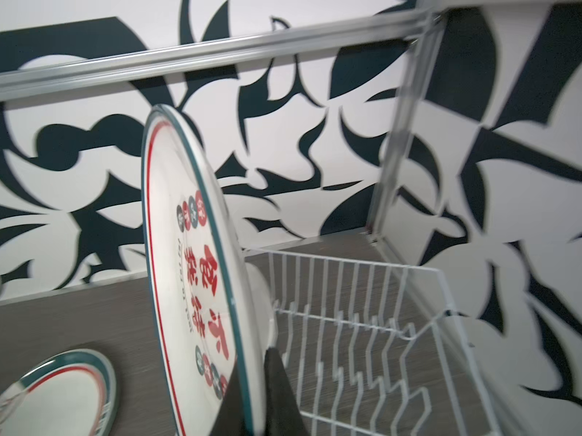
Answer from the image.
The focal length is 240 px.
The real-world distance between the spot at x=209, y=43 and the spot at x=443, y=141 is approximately 42.0 cm.
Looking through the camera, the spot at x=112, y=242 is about 52.3 cm away.
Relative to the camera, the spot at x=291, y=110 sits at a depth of 48.1 cm.
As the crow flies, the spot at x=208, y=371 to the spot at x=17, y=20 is 50.1 cm.
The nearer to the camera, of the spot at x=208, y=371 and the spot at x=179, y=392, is the spot at x=208, y=371.
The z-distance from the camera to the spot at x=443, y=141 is 47.3 cm.
